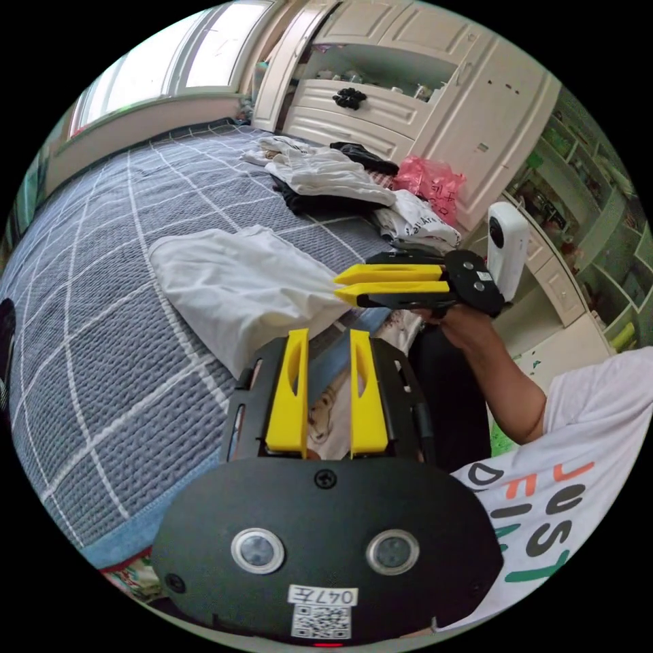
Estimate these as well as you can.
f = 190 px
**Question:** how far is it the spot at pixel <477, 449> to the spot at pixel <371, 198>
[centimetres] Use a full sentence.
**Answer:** The 3D distance between the spot at pixel <477, 449> and the spot at pixel <371, 198> comes to 57.3 centimetres.

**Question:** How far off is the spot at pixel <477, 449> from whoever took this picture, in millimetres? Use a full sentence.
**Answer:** From the lens, the spot at pixel <477, 449> is about 212 millimetres away.

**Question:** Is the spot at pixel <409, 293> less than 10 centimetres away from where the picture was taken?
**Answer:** nope

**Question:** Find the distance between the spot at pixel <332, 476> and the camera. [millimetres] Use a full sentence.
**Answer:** The range from the camera to the spot at pixel <332, 476> is 47 millimetres.

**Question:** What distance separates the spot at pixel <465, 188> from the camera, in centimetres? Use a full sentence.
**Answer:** The distance from the camera to the spot at pixel <465, 188> is 53.5 centimetres.

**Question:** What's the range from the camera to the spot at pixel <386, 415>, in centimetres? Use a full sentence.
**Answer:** Relative to the camera, the spot at pixel <386, 415> sits at a depth of 7.1 centimetres.

